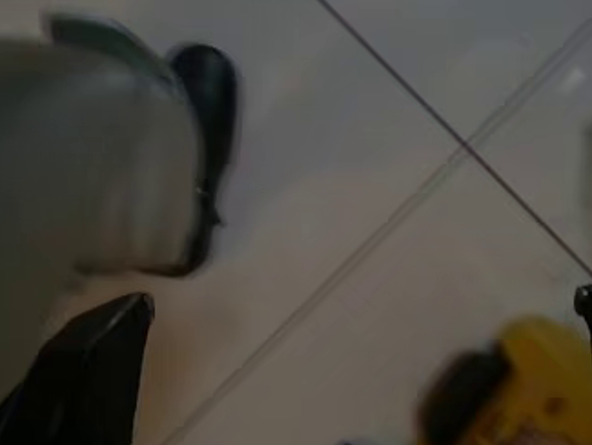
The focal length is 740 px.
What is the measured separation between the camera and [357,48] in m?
0.607

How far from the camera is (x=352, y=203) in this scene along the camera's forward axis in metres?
0.640

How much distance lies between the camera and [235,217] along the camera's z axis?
646 mm

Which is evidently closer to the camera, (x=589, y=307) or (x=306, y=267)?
(x=589, y=307)

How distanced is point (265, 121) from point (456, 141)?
0.166m

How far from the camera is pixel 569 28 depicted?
0.591m

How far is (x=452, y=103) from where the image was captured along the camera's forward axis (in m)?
0.610

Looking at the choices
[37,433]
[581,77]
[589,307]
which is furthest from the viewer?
[581,77]

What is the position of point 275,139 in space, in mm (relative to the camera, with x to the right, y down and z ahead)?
(-17, -73, 628)

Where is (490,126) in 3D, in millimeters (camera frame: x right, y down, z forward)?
(164, -82, 619)

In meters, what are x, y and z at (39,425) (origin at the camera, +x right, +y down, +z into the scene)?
(-0.027, 0.021, 0.079)

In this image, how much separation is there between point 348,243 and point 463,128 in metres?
0.139

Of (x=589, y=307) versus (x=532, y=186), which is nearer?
(x=589, y=307)

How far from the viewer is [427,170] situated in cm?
63.7

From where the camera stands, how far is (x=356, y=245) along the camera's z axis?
0.650 metres

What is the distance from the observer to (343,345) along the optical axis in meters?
0.673

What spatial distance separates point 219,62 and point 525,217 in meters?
0.296

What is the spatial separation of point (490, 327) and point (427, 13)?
0.932ft

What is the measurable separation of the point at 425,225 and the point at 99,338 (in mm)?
572

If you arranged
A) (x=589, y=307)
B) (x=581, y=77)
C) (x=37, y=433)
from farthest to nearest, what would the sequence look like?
1. (x=581, y=77)
2. (x=589, y=307)
3. (x=37, y=433)

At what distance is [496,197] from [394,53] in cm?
15.6

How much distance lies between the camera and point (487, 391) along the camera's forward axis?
64.9cm
